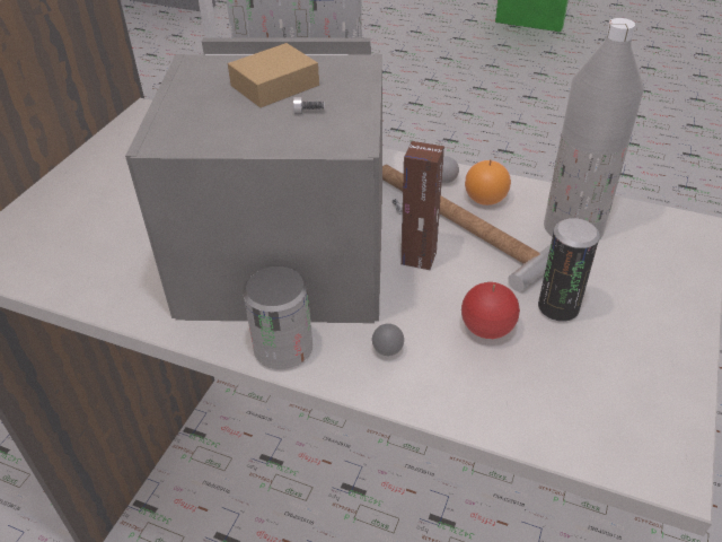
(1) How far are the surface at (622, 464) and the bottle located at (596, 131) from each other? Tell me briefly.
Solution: Approximately 0.407 metres.
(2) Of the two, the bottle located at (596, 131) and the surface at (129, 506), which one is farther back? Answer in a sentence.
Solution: I'd go with the surface at (129, 506).
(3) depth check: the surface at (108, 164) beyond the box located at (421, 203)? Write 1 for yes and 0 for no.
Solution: 1
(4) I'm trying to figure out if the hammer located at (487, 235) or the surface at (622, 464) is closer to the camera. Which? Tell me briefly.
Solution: The surface at (622, 464), I think.
